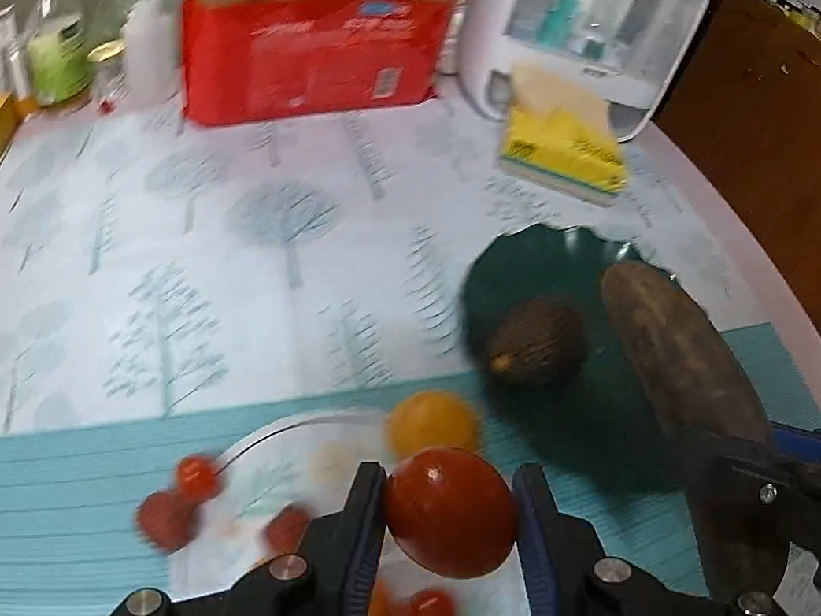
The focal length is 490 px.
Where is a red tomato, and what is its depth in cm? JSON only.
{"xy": [449, 512], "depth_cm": 10.4}
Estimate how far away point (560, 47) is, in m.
0.46
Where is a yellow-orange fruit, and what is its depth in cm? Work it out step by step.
Location: (431, 425)
Edges: (384, 428), (480, 419)
Apparent size = √((480 − 384)² + (428 − 419)²) = 96 px
Real size ≈ 5.2 cm
Depth = focal length × real size ÷ apparent size = 490 × 5.2 ÷ 96 = 26.5 cm
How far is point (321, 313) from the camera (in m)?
0.33
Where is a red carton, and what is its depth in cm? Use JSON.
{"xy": [319, 59], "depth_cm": 39.8}
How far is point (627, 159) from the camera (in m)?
0.57
